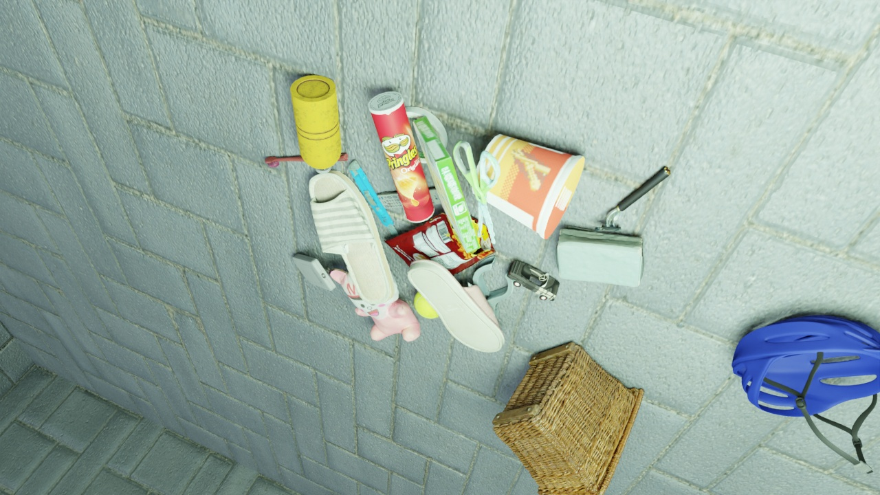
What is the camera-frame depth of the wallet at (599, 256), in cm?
97.7
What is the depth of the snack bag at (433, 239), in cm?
112.4
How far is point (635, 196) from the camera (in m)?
0.885
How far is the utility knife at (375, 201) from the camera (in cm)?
113.5
